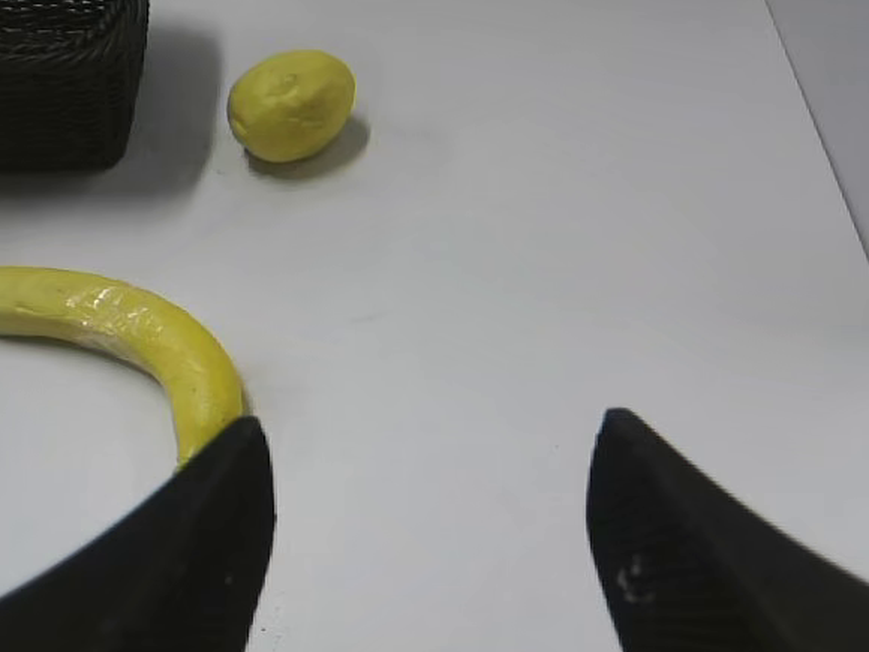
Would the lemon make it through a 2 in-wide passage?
No.
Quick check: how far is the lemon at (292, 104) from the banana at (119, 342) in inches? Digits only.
7.4
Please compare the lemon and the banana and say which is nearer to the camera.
banana
